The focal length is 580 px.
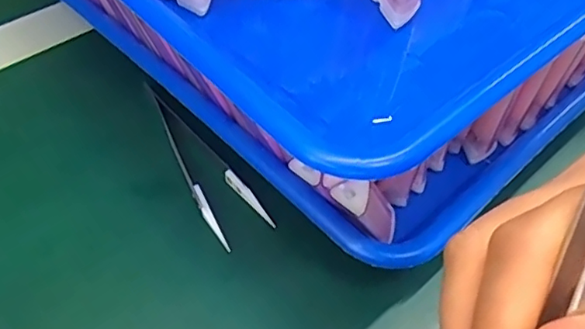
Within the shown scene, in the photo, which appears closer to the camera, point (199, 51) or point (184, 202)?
point (199, 51)

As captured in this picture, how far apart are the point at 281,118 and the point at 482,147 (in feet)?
0.52

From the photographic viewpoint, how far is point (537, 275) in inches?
5.14

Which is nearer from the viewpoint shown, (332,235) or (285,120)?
(285,120)

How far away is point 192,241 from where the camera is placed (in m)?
0.29

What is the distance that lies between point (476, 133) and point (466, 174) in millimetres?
23

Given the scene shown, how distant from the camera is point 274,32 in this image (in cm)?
30.2

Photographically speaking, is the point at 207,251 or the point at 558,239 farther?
the point at 207,251

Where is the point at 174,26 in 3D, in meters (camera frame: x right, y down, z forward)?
(-0.047, -0.054, 0.231)

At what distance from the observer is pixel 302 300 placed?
269 millimetres

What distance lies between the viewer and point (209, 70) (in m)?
0.22

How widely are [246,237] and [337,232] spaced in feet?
0.16

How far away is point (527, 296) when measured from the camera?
0.13 m

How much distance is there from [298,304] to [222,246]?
0.05 m

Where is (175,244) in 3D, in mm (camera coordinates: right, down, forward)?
(-57, 39, 287)

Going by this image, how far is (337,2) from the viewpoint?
30.3 cm

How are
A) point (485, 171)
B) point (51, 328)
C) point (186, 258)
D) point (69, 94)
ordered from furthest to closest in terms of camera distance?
point (69, 94)
point (485, 171)
point (186, 258)
point (51, 328)

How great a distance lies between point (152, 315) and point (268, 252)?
0.06 meters

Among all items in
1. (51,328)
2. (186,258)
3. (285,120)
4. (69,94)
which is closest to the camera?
(285,120)

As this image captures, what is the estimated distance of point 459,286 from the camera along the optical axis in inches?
5.89

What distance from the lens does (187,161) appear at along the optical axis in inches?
12.28

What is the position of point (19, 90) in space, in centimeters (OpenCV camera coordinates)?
(-17.2, -4.7, 36.7)
